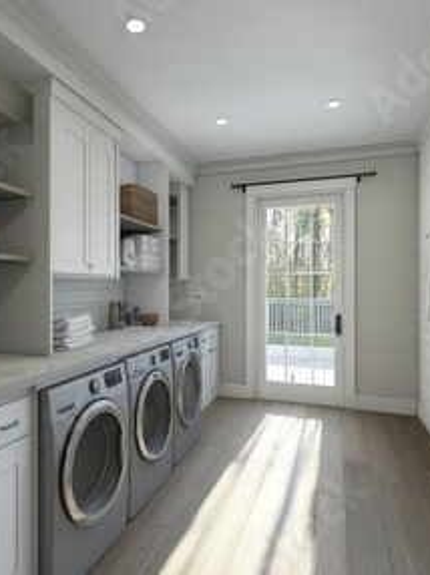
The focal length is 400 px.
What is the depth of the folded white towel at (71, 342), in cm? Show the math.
Opposite edges: (53, 346), (94, 339)
Physical span ≈ 24.3 cm
Apparent span = √((94 − 53)² + (346 − 339)²) = 42 px
Distance = focal length × physical span ÷ apparent span = 400 × 24.3 ÷ 42 = 231.4 cm
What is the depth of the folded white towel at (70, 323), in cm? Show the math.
Opposite edges: (53, 326), (93, 320)
Physical span ≈ 23.5 cm
Apparent span = √((93 − 53)² + (326 − 320)²) = 40 px
Distance = focal length × physical span ÷ apparent span = 400 × 23.5 ÷ 40 = 235.0 cm
